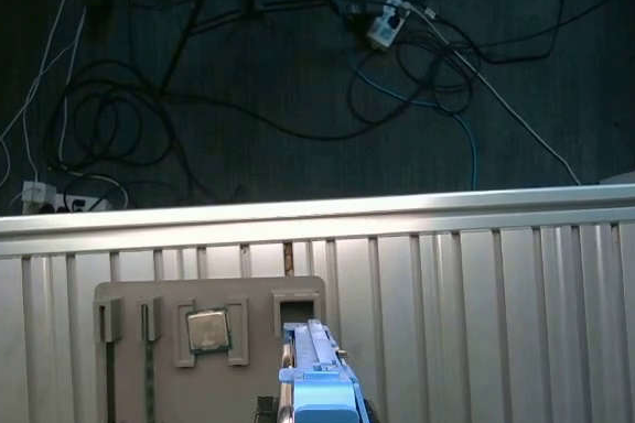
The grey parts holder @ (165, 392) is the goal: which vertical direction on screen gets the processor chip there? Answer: Down.
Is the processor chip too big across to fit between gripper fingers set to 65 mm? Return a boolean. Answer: False
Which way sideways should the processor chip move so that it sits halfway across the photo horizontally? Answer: Right.
